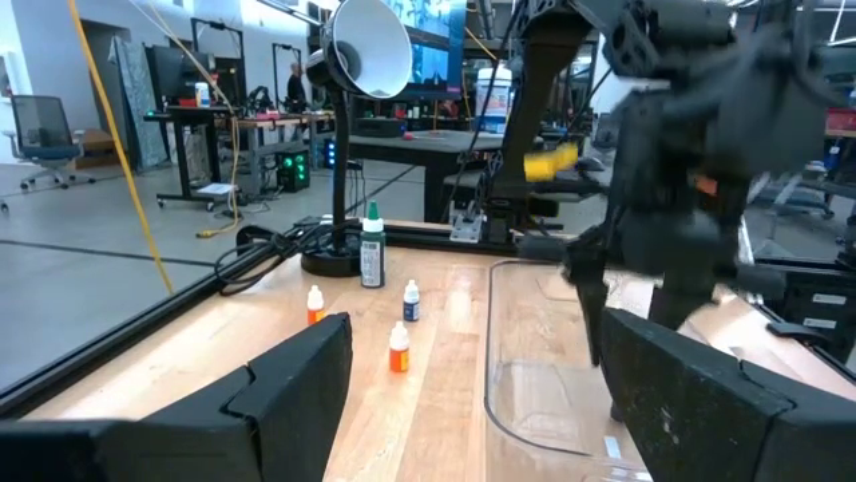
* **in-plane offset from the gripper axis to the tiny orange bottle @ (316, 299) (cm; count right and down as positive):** [-14.3, 17.0]
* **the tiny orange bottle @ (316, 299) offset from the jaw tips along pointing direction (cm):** 34.6
